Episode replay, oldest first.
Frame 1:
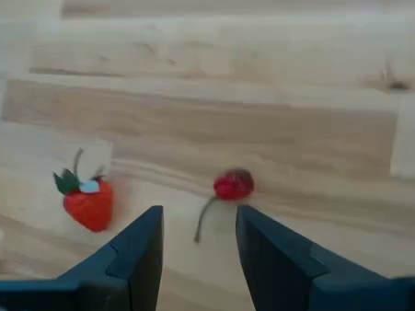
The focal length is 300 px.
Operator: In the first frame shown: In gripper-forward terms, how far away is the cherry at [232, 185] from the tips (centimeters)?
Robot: ~6.1 cm
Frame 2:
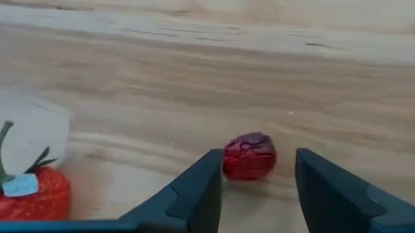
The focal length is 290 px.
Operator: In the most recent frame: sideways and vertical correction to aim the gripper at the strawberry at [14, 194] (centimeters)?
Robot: 9.2 cm to the left, then 0.9 cm down
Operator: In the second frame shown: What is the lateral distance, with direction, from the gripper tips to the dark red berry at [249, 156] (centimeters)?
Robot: 0.5 cm to the left
